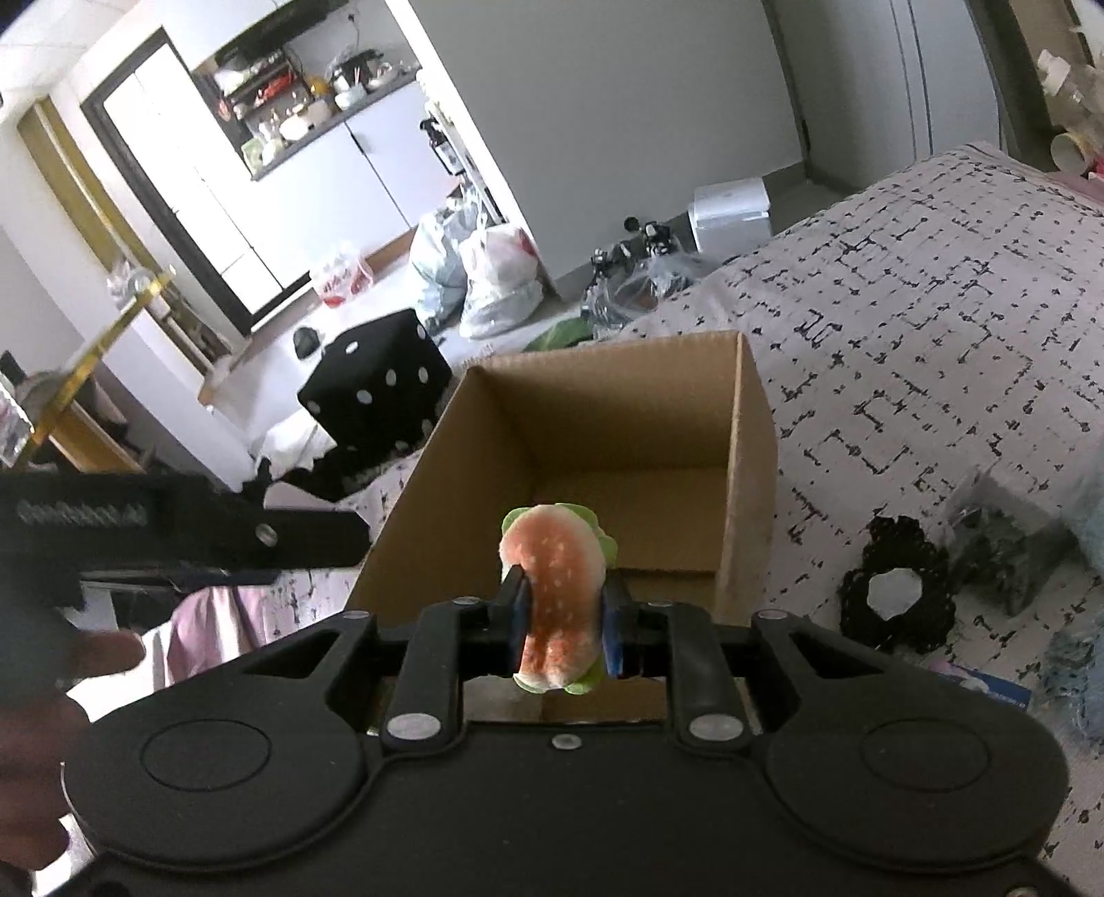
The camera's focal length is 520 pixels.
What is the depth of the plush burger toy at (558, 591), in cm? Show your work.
Physical span ≈ 5.2 cm
Opposite edges: (558, 502), (558, 688)
Span in the image = 688 - 502 = 186 px
Depth = focal length × physical span / span in the image = 520 × 5.2 / 186 = 14.5 cm
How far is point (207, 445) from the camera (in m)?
1.33
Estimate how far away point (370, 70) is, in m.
1.77
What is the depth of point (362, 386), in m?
1.07
